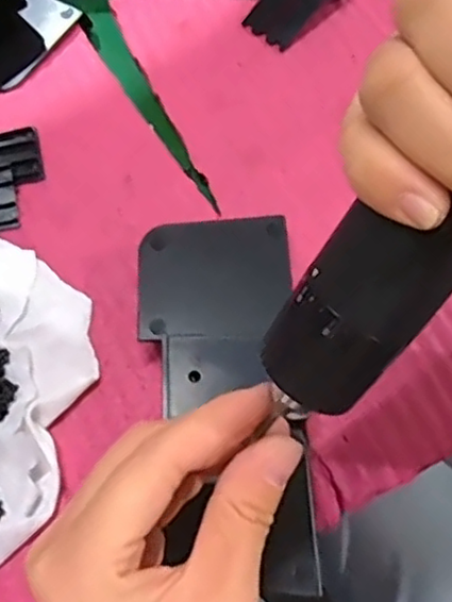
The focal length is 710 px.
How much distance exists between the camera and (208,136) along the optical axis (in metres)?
0.391

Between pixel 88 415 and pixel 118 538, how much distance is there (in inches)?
5.03

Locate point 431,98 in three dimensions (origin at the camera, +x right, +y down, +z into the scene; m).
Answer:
(0.044, -0.044, 0.154)

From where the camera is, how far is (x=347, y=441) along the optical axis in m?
0.319

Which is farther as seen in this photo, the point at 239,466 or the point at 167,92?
the point at 167,92

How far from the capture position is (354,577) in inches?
21.38

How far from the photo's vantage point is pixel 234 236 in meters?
0.336

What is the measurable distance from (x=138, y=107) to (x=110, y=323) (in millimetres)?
133

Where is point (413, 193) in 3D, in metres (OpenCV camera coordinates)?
(0.043, -0.025, 0.163)

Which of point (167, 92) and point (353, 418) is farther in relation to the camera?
point (167, 92)

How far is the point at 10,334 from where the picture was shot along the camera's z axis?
0.334m

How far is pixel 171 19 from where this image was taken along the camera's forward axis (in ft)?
1.381

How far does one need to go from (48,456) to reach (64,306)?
74mm

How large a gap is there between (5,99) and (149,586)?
29.3 cm

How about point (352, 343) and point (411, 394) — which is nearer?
point (352, 343)

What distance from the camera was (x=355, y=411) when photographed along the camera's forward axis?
32.4 centimetres

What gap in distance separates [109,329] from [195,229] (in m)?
0.064

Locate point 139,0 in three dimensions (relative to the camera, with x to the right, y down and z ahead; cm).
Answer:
(-5.3, -18.6, 42.6)

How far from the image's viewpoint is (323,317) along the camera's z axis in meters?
0.190

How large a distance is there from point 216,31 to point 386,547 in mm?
379

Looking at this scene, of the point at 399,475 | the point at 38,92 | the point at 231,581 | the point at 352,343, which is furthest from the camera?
the point at 38,92

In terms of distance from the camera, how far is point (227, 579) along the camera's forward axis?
0.706ft

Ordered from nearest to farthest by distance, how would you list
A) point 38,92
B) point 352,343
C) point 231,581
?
point 352,343 → point 231,581 → point 38,92
